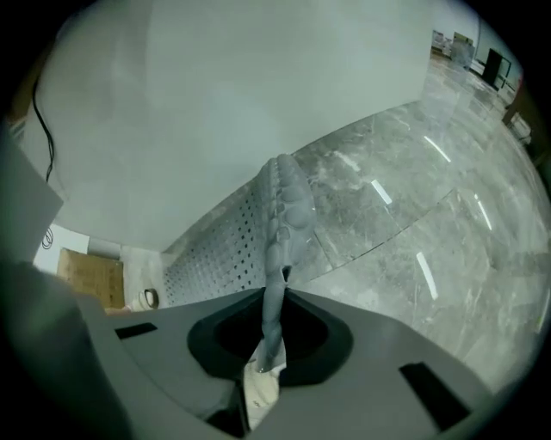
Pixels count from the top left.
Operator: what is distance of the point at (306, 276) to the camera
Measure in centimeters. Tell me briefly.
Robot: Looking through the camera, the point at (306, 276) is about 26.4 centimeters away.
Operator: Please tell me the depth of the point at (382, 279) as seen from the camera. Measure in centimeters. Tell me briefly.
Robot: The z-distance from the camera to the point at (382, 279) is 20.4 centimeters.
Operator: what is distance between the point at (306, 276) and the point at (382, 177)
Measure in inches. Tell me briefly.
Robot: The point at (382, 177) lies at a distance from the point at (306, 276) of about 11.8 inches.
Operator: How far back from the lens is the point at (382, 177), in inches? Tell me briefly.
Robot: The estimated depth of the point at (382, 177) from the camera is 10.0 inches.
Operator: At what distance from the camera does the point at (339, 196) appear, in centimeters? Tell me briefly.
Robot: In this image, the depth of the point at (339, 196) is roughly 28.3 centimeters.
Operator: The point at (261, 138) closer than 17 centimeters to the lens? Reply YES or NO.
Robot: NO
